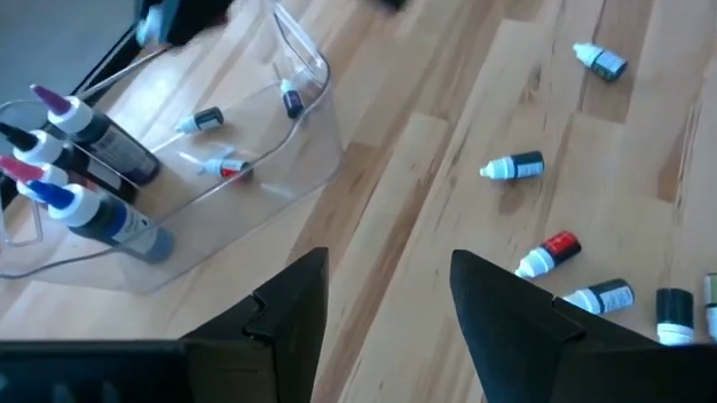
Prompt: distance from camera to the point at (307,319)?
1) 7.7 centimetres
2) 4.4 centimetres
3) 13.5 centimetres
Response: 1

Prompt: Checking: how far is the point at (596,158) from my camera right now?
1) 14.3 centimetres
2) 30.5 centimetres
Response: 2

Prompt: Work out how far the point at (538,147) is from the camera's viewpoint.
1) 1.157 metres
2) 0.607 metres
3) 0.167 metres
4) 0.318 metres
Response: 4

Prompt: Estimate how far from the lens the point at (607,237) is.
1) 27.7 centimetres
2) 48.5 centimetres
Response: 1

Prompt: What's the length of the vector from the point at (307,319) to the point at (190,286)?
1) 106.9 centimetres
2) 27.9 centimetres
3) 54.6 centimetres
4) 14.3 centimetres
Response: 2

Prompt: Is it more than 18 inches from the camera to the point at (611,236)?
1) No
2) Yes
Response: 1

